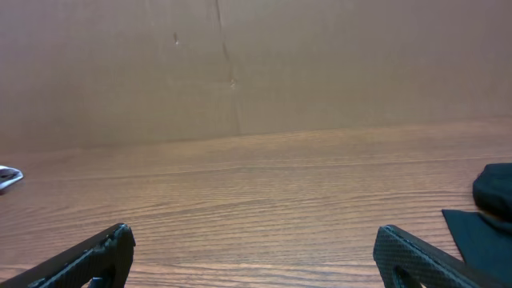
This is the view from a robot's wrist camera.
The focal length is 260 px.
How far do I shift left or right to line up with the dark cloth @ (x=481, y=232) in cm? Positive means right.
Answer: 26.3
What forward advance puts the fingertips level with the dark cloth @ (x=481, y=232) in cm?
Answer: 15.9
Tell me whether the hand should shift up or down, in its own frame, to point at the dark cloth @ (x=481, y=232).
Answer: down
